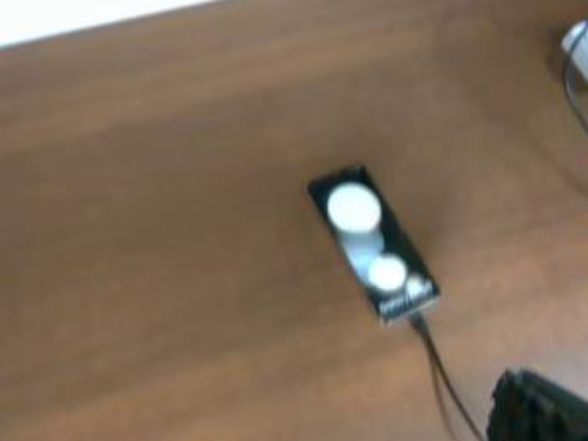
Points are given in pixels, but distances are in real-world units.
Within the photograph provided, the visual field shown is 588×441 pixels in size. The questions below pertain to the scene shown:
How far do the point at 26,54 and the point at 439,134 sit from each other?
503mm

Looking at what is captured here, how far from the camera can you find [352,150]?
2.094 ft

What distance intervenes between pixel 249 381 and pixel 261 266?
113mm

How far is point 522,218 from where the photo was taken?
0.625 metres

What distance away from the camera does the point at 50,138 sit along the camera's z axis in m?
0.596

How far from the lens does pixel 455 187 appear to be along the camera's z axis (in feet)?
2.076

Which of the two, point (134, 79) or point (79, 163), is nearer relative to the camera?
point (79, 163)

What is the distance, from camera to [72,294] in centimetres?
52.6

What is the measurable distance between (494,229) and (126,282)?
15.35 inches

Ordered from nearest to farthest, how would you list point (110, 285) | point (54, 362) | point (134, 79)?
1. point (54, 362)
2. point (110, 285)
3. point (134, 79)

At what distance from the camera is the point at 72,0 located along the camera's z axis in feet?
1.983

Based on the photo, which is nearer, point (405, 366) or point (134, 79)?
point (405, 366)

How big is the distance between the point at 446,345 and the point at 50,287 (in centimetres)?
38.7

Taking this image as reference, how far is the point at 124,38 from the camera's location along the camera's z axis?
2.192 ft

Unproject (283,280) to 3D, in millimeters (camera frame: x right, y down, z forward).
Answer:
(-11, 60, 560)

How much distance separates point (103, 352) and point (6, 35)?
0.383m

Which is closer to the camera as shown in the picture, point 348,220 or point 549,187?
point 348,220

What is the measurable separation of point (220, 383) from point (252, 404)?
35mm

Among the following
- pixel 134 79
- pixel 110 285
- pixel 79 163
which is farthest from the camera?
pixel 134 79

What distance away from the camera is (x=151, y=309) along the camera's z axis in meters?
0.530

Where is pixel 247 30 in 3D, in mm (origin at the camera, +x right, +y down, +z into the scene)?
(-60, -242, 697)

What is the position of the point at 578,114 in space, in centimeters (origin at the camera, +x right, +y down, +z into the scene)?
(34.4, -13.0, 70.0)

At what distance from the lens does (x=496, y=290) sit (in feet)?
1.918
